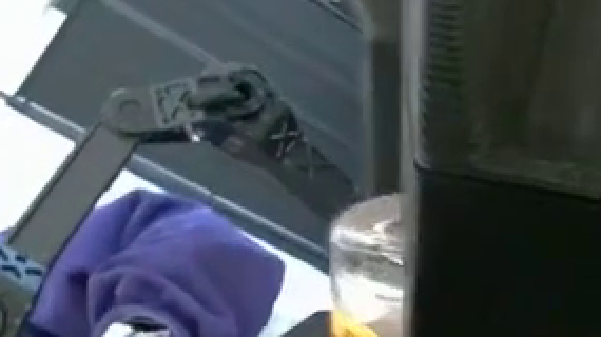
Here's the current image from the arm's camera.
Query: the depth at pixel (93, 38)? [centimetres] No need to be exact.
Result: Depth: 297 cm.
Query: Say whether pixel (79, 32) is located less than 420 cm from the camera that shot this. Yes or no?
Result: yes
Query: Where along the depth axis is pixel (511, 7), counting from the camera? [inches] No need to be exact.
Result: Pixel (511, 7) sits about 2 in away.
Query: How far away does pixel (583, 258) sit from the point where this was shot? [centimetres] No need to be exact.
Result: It's roughly 6 cm from the lens.
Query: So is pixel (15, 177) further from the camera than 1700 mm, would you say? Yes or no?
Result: yes
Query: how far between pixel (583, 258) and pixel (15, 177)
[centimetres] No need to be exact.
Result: roughly 297 cm
